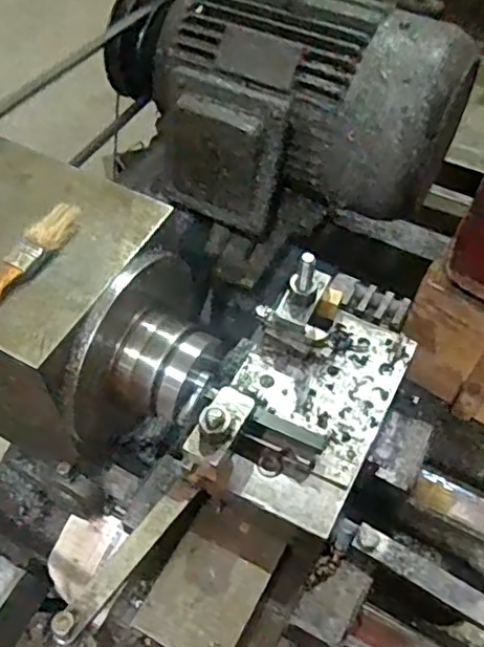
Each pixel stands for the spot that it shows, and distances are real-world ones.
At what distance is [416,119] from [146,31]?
1.057 feet

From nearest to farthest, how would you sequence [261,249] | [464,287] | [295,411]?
[295,411], [464,287], [261,249]

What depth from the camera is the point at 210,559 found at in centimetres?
43.7

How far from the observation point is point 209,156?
2.019 feet

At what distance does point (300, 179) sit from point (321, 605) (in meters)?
0.41

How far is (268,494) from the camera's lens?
0.42 meters

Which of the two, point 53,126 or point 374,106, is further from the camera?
point 53,126

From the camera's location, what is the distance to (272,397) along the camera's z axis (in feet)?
1.54

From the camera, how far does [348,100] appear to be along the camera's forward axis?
59.6cm

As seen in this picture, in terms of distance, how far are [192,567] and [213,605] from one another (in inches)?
1.16

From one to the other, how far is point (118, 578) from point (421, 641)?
21.5cm

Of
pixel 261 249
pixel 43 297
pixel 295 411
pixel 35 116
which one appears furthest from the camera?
pixel 35 116

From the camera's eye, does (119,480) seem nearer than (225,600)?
No

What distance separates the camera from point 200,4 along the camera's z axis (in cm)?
63.9

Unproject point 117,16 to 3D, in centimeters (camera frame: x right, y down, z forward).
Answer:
(-13.7, -33.6, 70.1)

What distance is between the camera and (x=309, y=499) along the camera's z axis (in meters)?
0.42

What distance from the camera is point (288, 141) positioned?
2.056 ft

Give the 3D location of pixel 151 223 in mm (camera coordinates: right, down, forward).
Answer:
(-64, -70, 442)

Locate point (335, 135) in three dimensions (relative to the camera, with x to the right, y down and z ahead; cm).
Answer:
(8.9, -17.8, 61.3)

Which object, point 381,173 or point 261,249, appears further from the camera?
point 261,249

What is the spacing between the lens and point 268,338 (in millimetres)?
495

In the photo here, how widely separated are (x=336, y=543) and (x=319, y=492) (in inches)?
2.26

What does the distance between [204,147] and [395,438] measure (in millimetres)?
324
